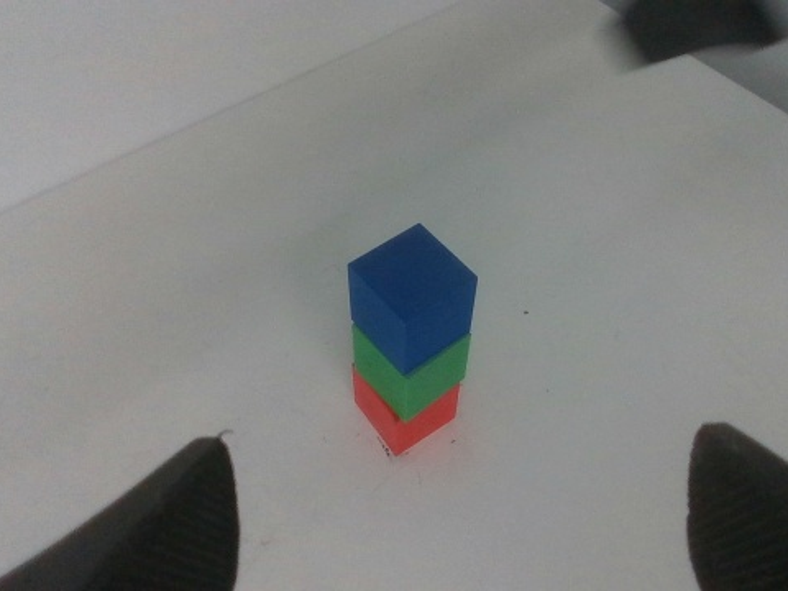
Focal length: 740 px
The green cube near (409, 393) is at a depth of 428 mm.
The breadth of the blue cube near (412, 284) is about 70 mm.
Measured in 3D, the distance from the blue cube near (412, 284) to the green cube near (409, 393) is 74 mm.
